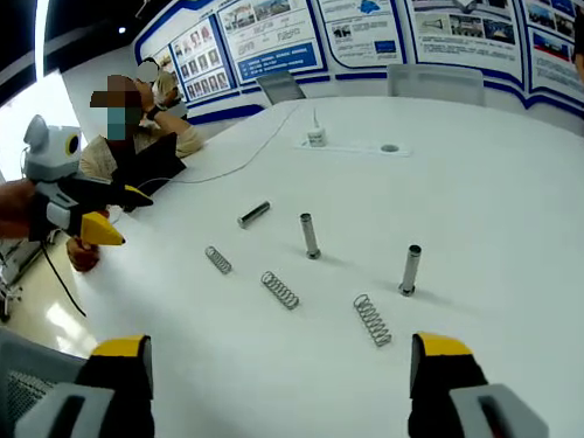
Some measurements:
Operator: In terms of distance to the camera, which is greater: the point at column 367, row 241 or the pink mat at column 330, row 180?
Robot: No pink mat in this image.
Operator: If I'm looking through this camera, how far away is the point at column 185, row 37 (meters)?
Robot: 2.48
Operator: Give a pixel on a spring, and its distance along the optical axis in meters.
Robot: column 373, row 319, 0.20 meters
